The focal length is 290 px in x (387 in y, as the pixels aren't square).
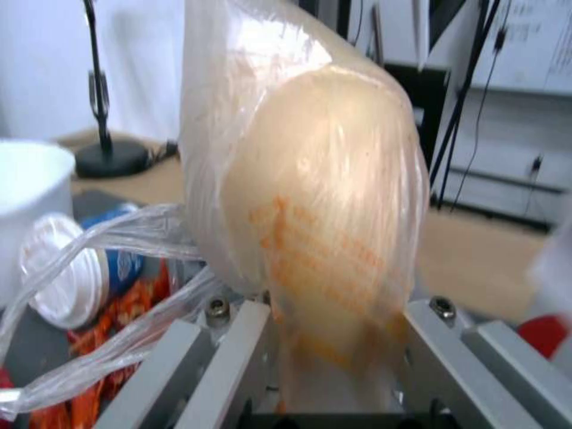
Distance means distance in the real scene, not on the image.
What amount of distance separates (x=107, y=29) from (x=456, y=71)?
2.29 metres

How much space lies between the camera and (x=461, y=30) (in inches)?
81.33

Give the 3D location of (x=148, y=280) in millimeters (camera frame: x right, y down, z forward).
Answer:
(-164, 57, 340)

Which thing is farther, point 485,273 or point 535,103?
point 535,103

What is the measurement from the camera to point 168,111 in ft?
2.47

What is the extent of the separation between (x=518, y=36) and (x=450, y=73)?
412 millimetres

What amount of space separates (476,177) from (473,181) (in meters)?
0.03

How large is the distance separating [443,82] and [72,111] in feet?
7.84

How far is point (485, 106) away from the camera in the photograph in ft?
7.01

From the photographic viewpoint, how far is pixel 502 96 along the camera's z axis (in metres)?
2.07

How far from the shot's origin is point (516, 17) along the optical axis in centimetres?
186.1

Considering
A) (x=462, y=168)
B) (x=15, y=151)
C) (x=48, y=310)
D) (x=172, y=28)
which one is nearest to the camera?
(x=48, y=310)

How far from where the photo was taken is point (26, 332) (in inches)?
11.66

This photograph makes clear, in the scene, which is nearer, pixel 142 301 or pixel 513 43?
pixel 142 301

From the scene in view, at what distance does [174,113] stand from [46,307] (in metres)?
0.53

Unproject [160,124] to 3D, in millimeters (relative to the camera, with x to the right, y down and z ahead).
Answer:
(-339, -185, 774)

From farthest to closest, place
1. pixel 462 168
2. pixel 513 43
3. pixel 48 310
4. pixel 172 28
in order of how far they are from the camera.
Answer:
pixel 462 168 > pixel 513 43 > pixel 172 28 > pixel 48 310

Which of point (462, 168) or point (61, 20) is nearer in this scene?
point (61, 20)

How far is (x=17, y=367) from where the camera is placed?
26.8 cm

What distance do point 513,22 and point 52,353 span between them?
8.436ft

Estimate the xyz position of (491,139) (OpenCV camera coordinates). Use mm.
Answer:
(1579, -444, 2200)

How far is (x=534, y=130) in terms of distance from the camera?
207.4 cm

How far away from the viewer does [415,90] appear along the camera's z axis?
2.32 meters
